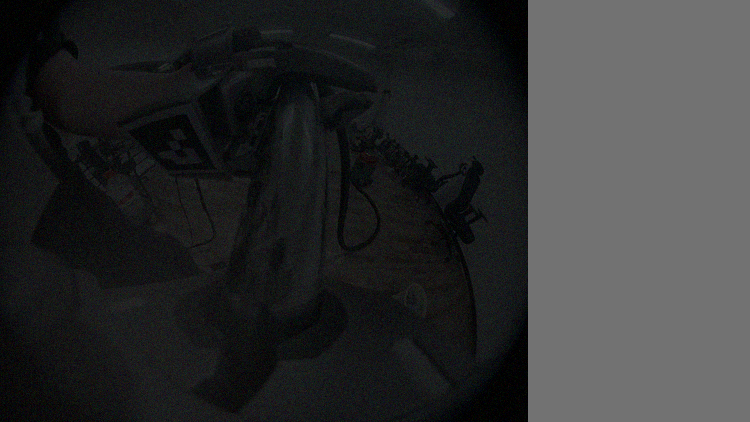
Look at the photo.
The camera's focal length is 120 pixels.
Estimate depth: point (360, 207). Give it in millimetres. Approximately 1182 mm.
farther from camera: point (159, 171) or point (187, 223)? Looks like point (159, 171).
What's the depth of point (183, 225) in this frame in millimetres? 1056 mm.
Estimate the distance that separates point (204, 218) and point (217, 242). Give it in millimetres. About 307 mm apart.
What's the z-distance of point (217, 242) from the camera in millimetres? Estimated at 960 mm.
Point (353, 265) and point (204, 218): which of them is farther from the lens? Point (204, 218) is more distant.
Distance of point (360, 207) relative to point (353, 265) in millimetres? The distance is about 708 mm.
